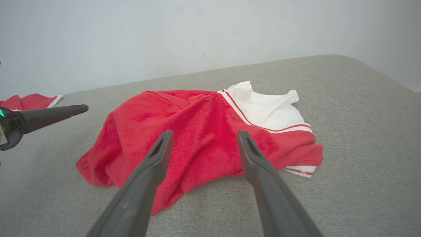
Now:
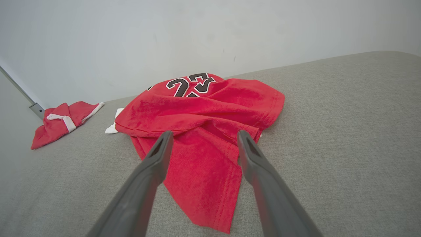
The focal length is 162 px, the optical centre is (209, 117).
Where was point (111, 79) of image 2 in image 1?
[71, 70]
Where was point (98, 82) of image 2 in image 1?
[55, 72]
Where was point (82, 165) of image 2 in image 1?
[39, 162]
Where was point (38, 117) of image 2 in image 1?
out of view
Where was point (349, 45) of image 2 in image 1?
[306, 48]
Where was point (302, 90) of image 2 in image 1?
[262, 87]
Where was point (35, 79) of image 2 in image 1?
out of view
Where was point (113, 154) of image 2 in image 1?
[75, 150]
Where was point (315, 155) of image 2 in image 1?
hidden
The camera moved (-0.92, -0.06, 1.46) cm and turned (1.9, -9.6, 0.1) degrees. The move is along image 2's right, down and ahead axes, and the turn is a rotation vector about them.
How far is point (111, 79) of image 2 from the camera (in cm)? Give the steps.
Same point in image 1: (71, 70)
Lens distortion: small
Without the rotation = (71, 70) rotated by (-1.9, 9.6, -0.1) degrees = (113, 81)
Disparity in x = 113 - 111 = 2 px, too small to triangulate
Depth: about 69.2 cm
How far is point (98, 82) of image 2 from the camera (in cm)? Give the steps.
Same point in image 1: (55, 72)
Lens distortion: too large to triangulate
Depth: about 71.4 cm
